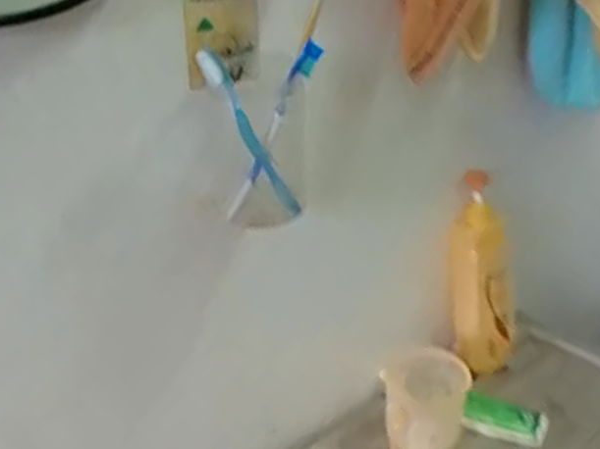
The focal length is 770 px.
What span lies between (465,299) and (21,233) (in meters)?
0.561

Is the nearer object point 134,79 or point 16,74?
point 16,74

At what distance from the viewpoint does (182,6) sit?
2.065 feet

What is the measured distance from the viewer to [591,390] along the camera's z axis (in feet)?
3.200

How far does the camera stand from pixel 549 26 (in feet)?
2.958

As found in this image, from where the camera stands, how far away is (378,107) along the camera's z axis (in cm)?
81.9

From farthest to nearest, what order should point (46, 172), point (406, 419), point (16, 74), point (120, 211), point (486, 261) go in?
point (486, 261)
point (406, 419)
point (120, 211)
point (46, 172)
point (16, 74)

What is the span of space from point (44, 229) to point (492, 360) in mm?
605

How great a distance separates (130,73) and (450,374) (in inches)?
19.81

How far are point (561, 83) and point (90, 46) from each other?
59.9 centimetres

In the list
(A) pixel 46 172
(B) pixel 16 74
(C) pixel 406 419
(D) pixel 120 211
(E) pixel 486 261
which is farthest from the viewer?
(E) pixel 486 261

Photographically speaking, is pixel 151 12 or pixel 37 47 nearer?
pixel 37 47

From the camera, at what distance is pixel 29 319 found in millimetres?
705

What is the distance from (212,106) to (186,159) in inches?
2.18

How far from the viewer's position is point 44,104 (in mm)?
574

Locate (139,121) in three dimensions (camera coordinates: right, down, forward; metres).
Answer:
(-0.136, -0.088, 0.650)

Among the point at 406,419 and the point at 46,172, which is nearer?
the point at 46,172

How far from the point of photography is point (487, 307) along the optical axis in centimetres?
96.3

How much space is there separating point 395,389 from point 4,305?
43.3cm

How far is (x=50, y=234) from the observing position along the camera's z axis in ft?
2.123

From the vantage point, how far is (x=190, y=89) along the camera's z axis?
0.666m

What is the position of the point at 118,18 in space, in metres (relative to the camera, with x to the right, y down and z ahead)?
(-0.139, -0.158, 0.587)

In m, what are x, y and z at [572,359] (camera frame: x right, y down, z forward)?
(0.365, 0.180, 1.017)
